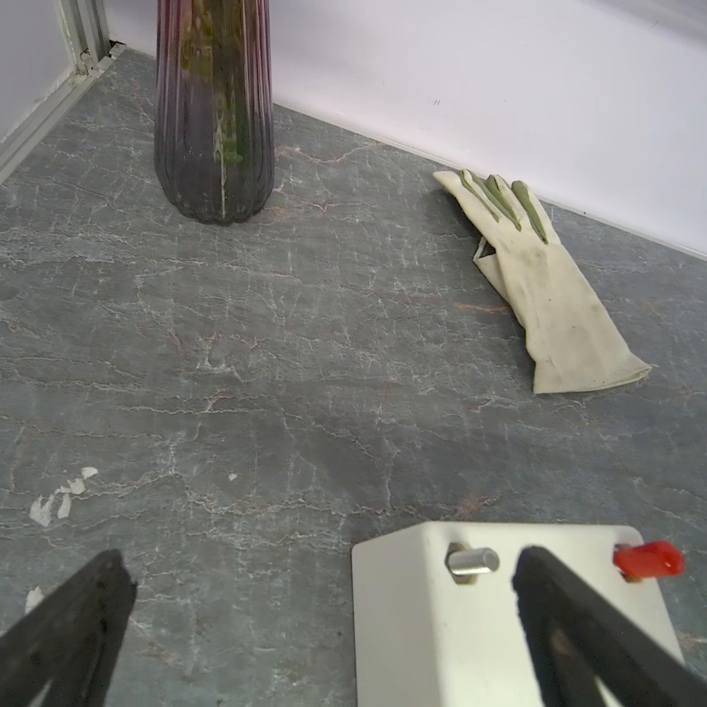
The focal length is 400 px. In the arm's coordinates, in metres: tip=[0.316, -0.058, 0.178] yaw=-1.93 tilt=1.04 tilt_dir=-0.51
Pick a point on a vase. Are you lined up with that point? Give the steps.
Vase: pixel (212, 35)
Spot straight below the gripper: (247, 594)
Gap right in the picture ≈ -0.059 m
Gap up in the picture ≈ 0.283 m
Picture right, in the arm's axes = (cos(yaw), sin(yaw)) = (cos(-1.93), sin(-1.93)) = (-0.352, -0.936)
Picture up, in the arm's axes = (-sin(yaw), cos(yaw)) = (0.936, -0.352)
Move = gap right · picture right + gap up · picture up = -0.059 · (-0.352, -0.936) + 0.283 · (0.936, -0.352) = (0.286, -0.044) m
New position = tip + move = (0.316, -0.058) + (0.286, -0.044) = (0.602, -0.102) m
Distance to move = √(0.286² + (-0.044)²) = 0.289 m
Lined up (within 0.02 m)? 0.289 ≥ 0.02, so no
